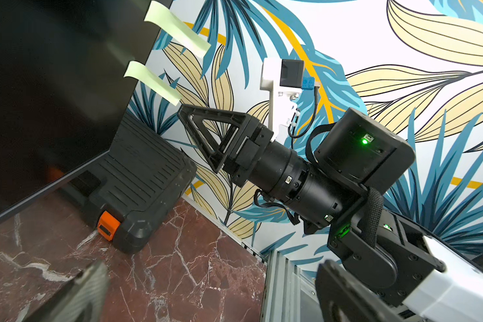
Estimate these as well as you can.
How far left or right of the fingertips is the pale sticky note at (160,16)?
5 cm to the left
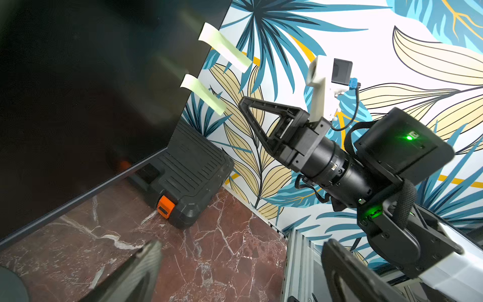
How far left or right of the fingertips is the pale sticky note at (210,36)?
4 cm to the left
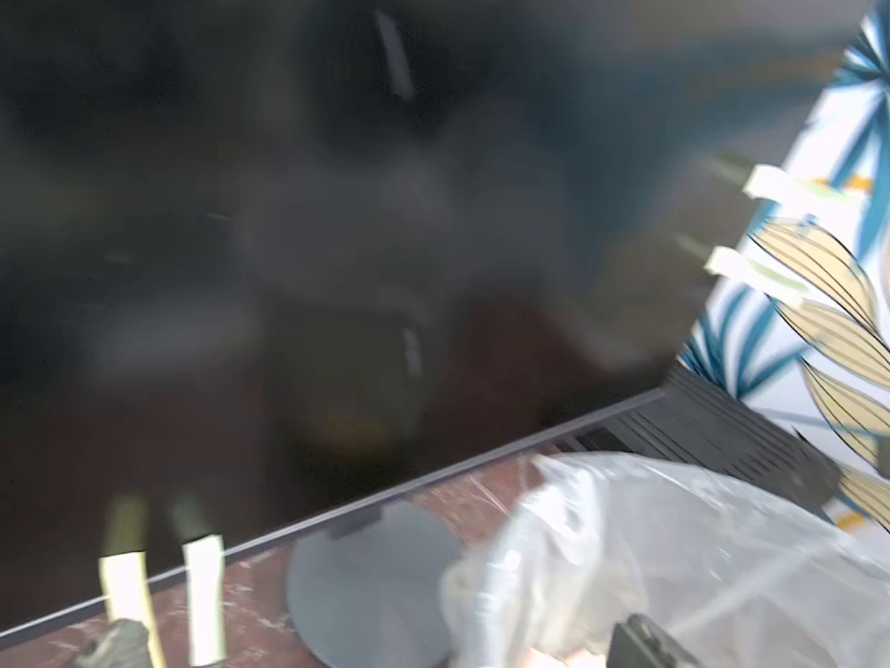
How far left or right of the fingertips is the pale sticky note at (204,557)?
12 cm to the left
